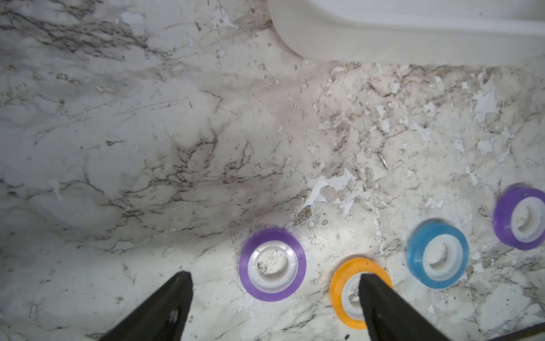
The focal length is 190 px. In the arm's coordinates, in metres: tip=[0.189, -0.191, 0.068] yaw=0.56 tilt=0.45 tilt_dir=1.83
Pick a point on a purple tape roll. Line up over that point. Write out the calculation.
Purple tape roll: at (245, 266)
Spot straight below the gripper: (265, 241)
Error right in the image ~ -0.015 m
Error up in the image ~ -0.019 m
Image right, in the arm's axes = (cos(yaw), sin(yaw)) = (cos(0.56), sin(0.56)) = (0.847, 0.531)
Image up, in the arm's axes = (-sin(yaw), cos(yaw)) = (-0.531, 0.847)
Move = error right * image right + error up * image up = -0.015 * (0.847, 0.531) + (-0.019) * (-0.531, 0.847) = (-0.003, -0.024) m
New position = tip + move = (0.189, -0.191) + (-0.003, -0.024) = (0.186, -0.215) m
Distance to move = sqrt((-0.003)**2 + (-0.024)**2) = 0.024 m
Lined up before the move (within 0.02 m)? 0.024 >= 0.02, so no
